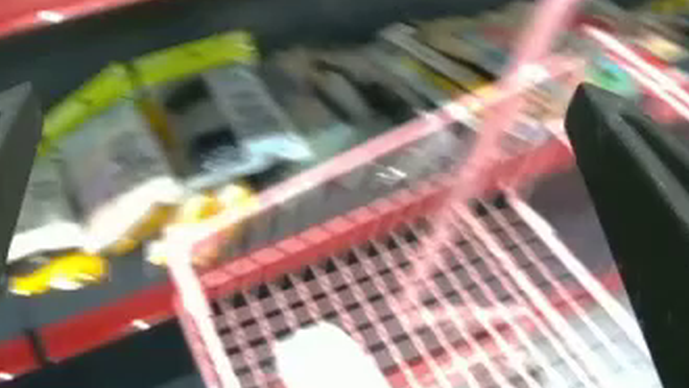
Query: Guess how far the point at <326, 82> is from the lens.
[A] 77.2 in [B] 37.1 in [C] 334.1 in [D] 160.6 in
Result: [B] 37.1 in
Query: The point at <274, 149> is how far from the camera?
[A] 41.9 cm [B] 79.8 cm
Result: [B] 79.8 cm
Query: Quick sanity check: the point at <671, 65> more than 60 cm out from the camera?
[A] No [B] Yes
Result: [B] Yes
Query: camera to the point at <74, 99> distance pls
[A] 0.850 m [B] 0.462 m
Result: [A] 0.850 m
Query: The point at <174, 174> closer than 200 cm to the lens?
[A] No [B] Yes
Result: [B] Yes
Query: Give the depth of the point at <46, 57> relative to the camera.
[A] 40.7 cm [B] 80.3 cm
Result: [B] 80.3 cm
